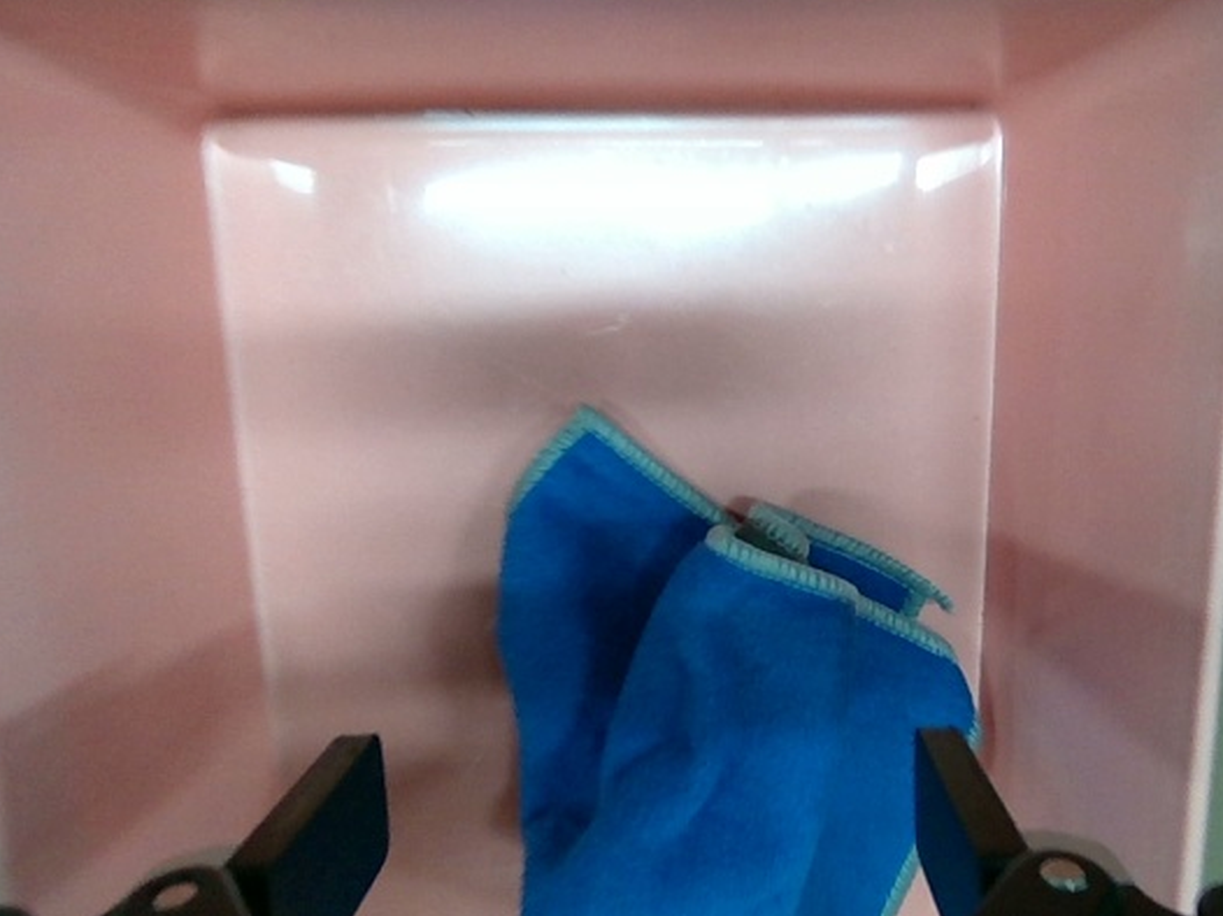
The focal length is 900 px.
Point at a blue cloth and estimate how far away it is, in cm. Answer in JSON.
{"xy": [724, 700], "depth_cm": 23.2}
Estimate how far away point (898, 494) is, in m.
0.273
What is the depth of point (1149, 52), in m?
0.182
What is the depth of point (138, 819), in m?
0.204
